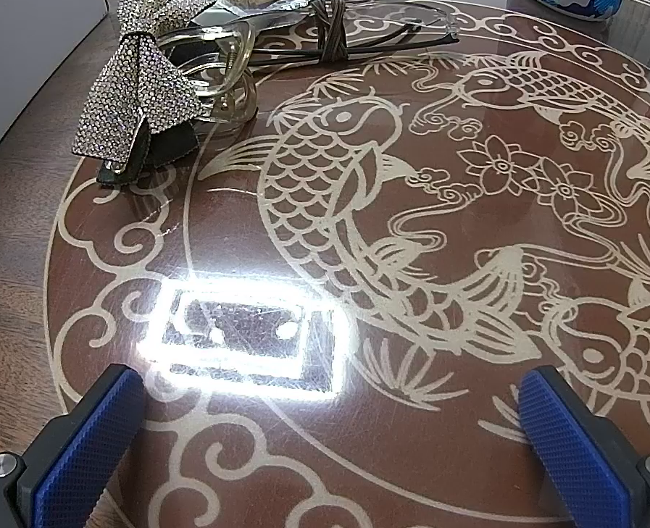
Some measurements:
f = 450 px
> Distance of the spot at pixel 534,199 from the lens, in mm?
164
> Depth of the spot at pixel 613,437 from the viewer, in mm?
75
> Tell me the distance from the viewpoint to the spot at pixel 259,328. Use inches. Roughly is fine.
5
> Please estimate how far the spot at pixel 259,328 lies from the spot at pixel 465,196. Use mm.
92
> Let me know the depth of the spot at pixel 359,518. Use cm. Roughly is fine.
11
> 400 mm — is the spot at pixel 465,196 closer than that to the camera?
Yes
